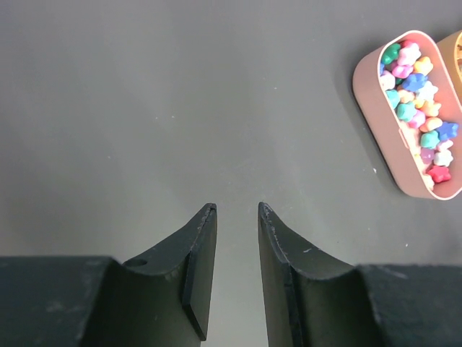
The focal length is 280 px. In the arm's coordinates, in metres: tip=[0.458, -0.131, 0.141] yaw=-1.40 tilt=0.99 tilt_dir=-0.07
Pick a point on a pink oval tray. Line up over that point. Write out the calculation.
Pink oval tray: at (397, 140)
Where the gripper would land: (194, 204)
Error right in the image: about 0.213 m
Error up in the image: about 0.067 m
Image right, in the arm's axes = (cos(yaw), sin(yaw)) = (cos(-1.40), sin(-1.40)) = (0.170, -0.985)
Image up, in the arm's axes = (-sin(yaw), cos(yaw)) = (0.985, 0.170)
Move = error right * image right + error up * image up = 0.213 * (0.170, -0.985) + 0.067 * (0.985, 0.170) = (0.102, -0.198) m
Target = tip + move = (0.458, -0.131) + (0.102, -0.198) = (0.560, -0.329) m
Length of the move = sqrt(0.102^2 + (-0.198)^2) = 0.223 m
Lined up to begin with (within 0.02 m)? 0.223 >= 0.02, so no
